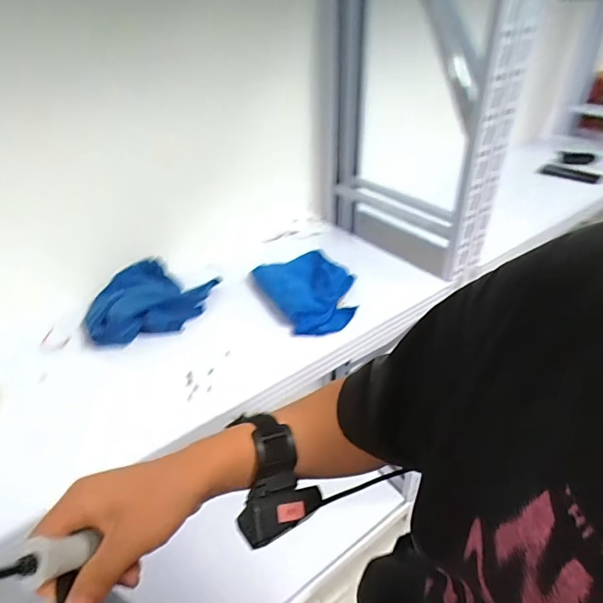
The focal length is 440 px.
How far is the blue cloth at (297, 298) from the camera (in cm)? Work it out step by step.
Opposite edges: (251, 277), (355, 277)
Actual span ≈ 19.8 cm
Span in pixels = 355 - 251 = 104 px
Depth = focal length * actual span / span in pixels = 440 * 19.8 / 104 = 83.8 cm
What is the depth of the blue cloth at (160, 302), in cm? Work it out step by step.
Opposite edges: (83, 318), (219, 282)
Actual span ≈ 26.3 cm
Span in pixels = sqrt((219 - 83)^2 + (318 - 282)^2) = 141 px
Depth = focal length * actual span / span in pixels = 440 * 26.3 / 141 = 82.1 cm
